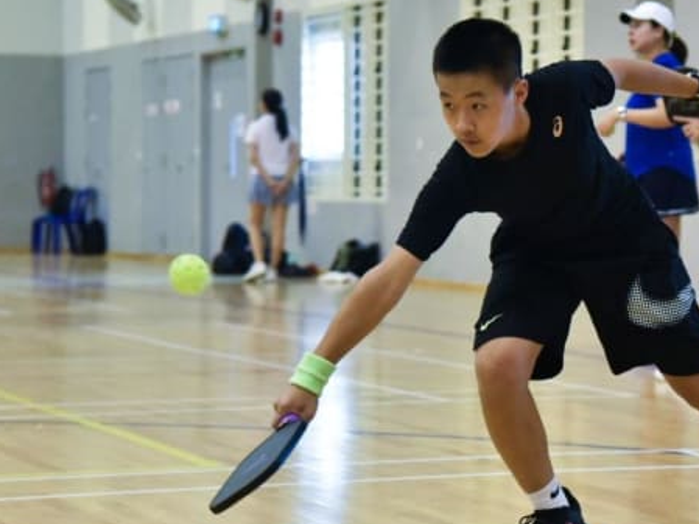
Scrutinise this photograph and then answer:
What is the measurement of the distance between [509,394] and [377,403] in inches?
134

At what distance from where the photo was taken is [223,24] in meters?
20.6

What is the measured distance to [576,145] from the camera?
4.07 meters

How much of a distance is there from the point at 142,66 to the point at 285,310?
10885 millimetres

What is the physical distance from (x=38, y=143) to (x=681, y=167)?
1813 cm

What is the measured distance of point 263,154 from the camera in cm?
1700

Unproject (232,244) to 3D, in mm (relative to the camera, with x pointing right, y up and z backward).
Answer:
(-1136, 167, -18183)

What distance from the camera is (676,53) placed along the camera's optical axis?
8750mm

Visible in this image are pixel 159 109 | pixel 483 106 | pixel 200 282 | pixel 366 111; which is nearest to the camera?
pixel 483 106

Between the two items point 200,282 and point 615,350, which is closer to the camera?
point 615,350

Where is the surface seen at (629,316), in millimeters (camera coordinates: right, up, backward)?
(628, -122, -4129)

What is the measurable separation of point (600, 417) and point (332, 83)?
12.1 m

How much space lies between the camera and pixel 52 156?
25.7m

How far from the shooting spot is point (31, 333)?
11.1 meters

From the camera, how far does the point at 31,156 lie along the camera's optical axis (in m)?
25.5

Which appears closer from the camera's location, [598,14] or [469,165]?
[469,165]

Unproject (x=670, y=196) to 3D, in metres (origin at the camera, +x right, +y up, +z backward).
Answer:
(1.46, 0.30, -8.37)

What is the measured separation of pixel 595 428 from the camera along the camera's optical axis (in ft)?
21.5

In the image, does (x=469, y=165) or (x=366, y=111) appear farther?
(x=366, y=111)

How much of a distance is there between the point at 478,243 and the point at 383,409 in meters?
8.94

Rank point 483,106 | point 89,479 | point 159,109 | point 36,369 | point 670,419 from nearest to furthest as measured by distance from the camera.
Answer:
point 483,106
point 89,479
point 670,419
point 36,369
point 159,109

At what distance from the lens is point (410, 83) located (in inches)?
677

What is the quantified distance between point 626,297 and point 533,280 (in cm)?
21
